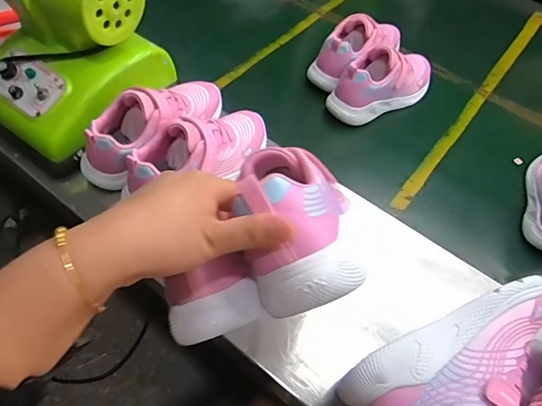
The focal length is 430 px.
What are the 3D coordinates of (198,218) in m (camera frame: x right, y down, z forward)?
(-0.042, 0.009, 0.251)

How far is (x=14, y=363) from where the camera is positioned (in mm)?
202

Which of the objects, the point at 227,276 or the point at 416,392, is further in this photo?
the point at 416,392

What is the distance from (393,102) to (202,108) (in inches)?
12.49

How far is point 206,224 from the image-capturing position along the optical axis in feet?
0.83

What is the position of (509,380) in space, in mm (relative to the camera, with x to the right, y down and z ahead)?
(213, 158, 394)

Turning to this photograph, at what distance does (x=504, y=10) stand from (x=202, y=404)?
3.845ft

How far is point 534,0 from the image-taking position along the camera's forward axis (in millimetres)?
994

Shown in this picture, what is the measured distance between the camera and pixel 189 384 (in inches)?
42.04

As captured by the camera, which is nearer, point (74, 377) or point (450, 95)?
point (450, 95)

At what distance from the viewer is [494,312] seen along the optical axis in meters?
0.41

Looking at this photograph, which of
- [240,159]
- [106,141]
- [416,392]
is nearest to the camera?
[416,392]

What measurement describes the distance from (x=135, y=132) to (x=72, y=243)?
0.35 metres

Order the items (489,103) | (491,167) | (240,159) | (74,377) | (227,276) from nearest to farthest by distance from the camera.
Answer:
1. (227,276)
2. (240,159)
3. (491,167)
4. (489,103)
5. (74,377)

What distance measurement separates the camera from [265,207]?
0.26 m

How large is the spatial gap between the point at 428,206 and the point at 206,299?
0.44 metres

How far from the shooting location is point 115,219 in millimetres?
232

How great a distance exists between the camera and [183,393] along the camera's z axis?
3.479ft

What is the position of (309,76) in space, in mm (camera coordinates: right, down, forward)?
(64, -214, 749)

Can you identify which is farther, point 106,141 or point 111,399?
point 111,399

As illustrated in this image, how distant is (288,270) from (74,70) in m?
0.43

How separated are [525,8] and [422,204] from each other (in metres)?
0.68

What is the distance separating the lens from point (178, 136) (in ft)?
1.70
